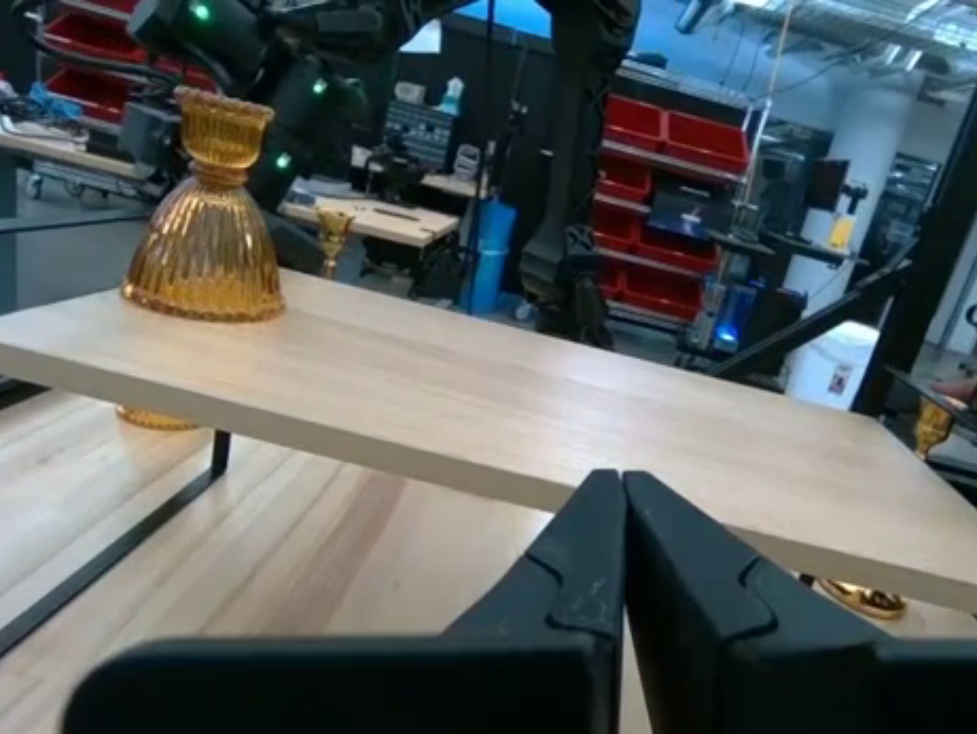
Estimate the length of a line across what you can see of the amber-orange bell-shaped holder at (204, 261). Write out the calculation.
Actual size ~ 9.3 cm
Edge pixels: (197, 319), (250, 105)
Apparent size = sqrt((250 - 197)**2 + (319 - 105)**2) = 220 px
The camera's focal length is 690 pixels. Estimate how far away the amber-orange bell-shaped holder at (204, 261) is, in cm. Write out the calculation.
Depth = focal length * actual size / apparent size = 690 * 9.3 / 220 = 29.2 cm
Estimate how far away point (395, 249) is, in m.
2.940
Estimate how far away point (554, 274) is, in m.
0.701
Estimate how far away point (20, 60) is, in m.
3.707
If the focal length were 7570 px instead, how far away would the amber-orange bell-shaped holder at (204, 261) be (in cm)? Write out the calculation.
Depth = focal length * actual size / apparent size = 7570 * 9.3 / 220 = 320.0 cm
